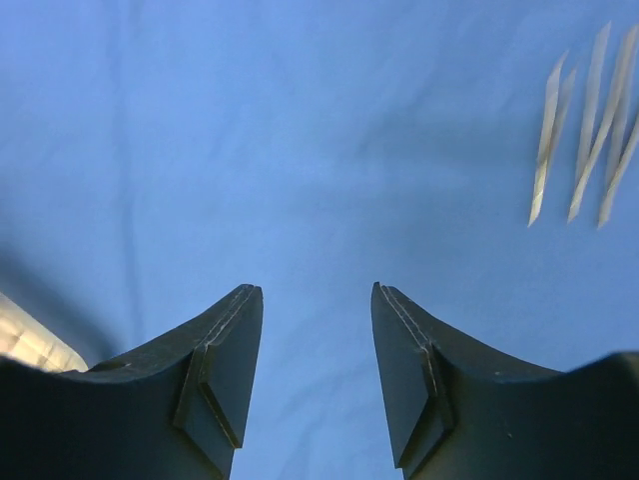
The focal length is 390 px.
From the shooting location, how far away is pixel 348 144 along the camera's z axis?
294mm

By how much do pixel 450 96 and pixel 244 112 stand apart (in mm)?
152

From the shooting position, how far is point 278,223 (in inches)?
12.33

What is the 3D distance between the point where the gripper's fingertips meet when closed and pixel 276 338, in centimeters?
20.3

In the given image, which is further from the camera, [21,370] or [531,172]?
[531,172]

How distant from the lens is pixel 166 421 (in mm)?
60

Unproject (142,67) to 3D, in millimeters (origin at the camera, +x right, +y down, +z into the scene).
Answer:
(-131, -128, 292)

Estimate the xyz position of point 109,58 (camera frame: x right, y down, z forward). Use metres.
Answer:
(-0.156, -0.135, 0.292)

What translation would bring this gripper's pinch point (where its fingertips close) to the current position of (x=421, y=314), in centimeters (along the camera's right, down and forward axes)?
(3.1, 0.2, -4.3)

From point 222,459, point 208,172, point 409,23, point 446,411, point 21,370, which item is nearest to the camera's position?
point 21,370

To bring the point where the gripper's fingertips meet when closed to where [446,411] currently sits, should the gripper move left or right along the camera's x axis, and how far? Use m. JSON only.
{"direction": "right", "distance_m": 0.025}

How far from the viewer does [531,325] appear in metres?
0.32

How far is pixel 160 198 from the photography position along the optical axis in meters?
0.32

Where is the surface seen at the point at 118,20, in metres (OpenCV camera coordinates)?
(-0.146, -0.160, 0.285)

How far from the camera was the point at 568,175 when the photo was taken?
11.33 inches

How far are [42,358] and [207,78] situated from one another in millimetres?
297

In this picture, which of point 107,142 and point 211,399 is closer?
point 211,399

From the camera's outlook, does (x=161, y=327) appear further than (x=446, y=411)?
Yes

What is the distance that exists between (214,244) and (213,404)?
9.73 inches

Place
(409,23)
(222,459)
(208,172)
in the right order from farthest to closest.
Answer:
(208,172) → (409,23) → (222,459)

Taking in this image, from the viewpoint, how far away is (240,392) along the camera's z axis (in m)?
0.11

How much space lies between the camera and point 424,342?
0.09m

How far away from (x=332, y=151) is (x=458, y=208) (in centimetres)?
10.5

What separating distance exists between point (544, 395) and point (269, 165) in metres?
0.28

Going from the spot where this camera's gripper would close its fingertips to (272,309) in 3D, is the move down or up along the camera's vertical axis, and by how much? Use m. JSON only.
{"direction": "down", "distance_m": 0.041}

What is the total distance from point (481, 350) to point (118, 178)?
31.1cm

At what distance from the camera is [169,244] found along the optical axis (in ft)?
1.07
